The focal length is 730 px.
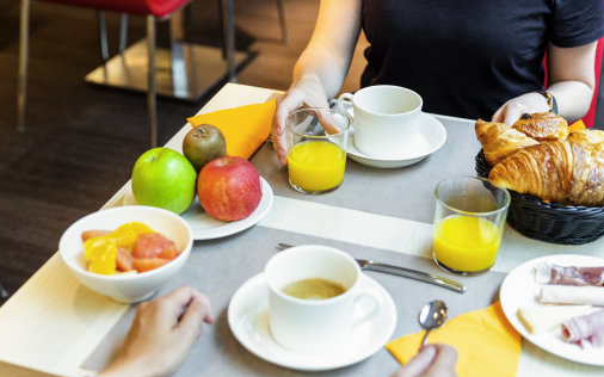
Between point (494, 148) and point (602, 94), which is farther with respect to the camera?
point (602, 94)

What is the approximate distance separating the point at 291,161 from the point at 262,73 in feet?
7.42

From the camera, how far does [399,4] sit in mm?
1531

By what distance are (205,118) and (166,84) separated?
2.00 meters

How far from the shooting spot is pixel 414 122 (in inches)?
49.2

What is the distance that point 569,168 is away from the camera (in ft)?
3.28

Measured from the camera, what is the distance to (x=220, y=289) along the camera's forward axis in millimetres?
993

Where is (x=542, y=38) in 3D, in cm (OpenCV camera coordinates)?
(51, -32, 153)

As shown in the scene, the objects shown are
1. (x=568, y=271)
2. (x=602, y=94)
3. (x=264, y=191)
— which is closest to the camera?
(x=568, y=271)

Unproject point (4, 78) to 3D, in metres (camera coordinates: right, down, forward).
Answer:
(-1.35, -0.50, 3.34)

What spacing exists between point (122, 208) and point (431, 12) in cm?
81

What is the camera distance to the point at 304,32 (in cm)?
380

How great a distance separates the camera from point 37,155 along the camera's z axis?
2793 millimetres

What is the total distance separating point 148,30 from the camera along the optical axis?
268 centimetres

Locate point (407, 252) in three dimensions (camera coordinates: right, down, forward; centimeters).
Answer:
(15, 9, 106)

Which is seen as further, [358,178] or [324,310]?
[358,178]

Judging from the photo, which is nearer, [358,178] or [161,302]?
[161,302]

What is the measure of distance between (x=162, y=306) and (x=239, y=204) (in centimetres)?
24

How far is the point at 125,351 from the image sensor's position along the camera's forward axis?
854mm

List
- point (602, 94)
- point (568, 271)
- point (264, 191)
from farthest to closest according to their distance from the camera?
point (602, 94)
point (264, 191)
point (568, 271)

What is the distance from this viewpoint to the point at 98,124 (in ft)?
9.86

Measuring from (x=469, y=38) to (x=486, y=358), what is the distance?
818mm

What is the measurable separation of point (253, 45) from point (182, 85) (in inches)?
22.1
